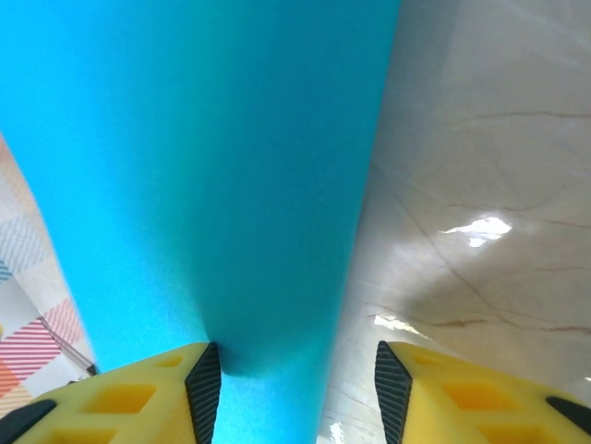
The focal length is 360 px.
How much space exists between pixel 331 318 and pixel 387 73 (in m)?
0.06

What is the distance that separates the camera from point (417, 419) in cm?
6.3

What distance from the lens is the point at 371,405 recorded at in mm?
123

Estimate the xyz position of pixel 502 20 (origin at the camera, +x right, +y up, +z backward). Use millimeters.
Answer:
(30, 29, -51)

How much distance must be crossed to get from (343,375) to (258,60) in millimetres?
104

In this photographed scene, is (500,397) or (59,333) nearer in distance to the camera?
(500,397)

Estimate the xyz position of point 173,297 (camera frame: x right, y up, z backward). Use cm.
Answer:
(-3.4, -2.1, -10.4)

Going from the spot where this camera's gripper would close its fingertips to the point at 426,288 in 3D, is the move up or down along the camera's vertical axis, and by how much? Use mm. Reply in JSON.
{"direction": "up", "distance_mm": 20}

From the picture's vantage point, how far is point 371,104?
0.07 meters

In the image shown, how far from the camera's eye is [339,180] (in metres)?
0.07

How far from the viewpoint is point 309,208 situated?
79 millimetres

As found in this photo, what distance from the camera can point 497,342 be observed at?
0.08 meters

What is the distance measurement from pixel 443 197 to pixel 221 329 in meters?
0.07

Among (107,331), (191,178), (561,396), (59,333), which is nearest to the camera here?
(561,396)

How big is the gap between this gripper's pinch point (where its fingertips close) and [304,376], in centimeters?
1.7

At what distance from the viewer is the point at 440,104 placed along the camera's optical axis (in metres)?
0.06

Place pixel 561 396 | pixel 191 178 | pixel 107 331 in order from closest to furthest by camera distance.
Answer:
1. pixel 561 396
2. pixel 191 178
3. pixel 107 331

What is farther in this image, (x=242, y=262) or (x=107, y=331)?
(x=107, y=331)

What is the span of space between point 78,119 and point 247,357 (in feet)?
0.25

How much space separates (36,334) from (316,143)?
2.510 ft

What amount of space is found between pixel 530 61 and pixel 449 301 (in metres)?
0.05

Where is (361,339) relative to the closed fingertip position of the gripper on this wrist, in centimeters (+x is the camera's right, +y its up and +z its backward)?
(2.0, 0.0, -1.6)

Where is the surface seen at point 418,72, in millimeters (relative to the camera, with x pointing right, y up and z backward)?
(22, 26, -62)

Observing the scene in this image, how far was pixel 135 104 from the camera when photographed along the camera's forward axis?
0.08 meters

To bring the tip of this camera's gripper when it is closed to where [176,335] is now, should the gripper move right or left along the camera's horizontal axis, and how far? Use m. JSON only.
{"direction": "left", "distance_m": 0.037}

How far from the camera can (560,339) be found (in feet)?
0.23
